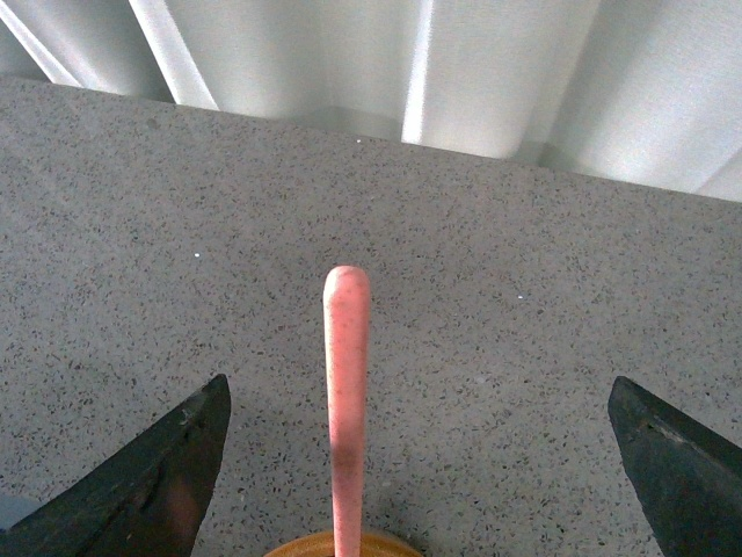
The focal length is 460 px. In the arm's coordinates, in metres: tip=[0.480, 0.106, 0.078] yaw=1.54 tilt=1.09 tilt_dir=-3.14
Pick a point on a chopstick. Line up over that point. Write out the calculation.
Chopstick: pixel (346, 406)
Where the gripper would land: (401, 498)
Offset right in the picture ≈ -0.012 m
Offset up in the picture ≈ -0.008 m (measured in the arm's xy plane; from this camera angle, the point appears above the landing spot)
Picture right, in the arm's axes = (cos(yaw), sin(yaw)) = (cos(1.54), sin(1.54)) = (0.031, 1.000)
Picture up, in the arm's axes = (-sin(yaw), cos(yaw)) = (-1.000, 0.031)
Move = offset right · picture right + offset up · picture up = -0.012 · (0.031, 1.000) + (-0.008) · (-1.000, 0.031) = (0.008, -0.012) m
New position = tip + move = (0.480, 0.106) + (0.008, -0.012) = (0.488, 0.094) m
Length of the move = √(0.008² + (-0.012)²) = 0.014 m
Already lined up (within 0.02 m)? 0.014 < 0.02, so yes
